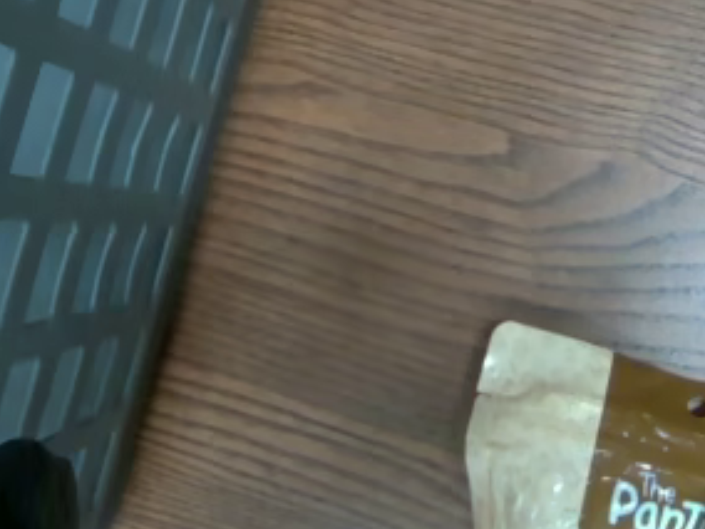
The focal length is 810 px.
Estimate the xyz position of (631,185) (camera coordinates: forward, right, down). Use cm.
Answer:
(28.9, 10.4, -2.9)

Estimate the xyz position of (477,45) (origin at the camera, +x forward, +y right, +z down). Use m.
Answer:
(0.303, 0.048, -0.084)

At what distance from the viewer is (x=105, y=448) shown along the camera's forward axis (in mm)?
291

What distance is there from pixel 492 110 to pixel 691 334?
0.111 metres

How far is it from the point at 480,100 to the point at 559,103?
0.030m

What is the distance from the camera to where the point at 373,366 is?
1.034 ft

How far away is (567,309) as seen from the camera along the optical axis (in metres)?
0.296

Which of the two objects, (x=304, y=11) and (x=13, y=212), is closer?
(x=13, y=212)

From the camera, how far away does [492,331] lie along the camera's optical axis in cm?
30.3

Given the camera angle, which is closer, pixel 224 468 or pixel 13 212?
pixel 13 212

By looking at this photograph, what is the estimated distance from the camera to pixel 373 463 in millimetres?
316

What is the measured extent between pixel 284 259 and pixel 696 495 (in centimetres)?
17.2

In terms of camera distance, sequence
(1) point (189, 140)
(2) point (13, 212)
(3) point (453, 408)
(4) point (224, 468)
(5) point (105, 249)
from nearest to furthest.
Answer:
1. (2) point (13, 212)
2. (5) point (105, 249)
3. (1) point (189, 140)
4. (3) point (453, 408)
5. (4) point (224, 468)

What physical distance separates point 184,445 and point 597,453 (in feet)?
0.532

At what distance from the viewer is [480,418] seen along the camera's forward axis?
0.926ft

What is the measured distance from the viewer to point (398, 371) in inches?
12.31

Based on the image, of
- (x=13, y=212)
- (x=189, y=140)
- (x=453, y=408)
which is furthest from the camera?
(x=453, y=408)

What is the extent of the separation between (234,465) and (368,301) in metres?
0.084

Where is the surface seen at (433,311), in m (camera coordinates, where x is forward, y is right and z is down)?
(0.309, 0.031, 0.018)

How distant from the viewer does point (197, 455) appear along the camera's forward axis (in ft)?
1.095

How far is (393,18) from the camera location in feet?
1.023

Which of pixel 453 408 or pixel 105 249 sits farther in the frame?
pixel 453 408

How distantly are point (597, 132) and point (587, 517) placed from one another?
13.6 cm
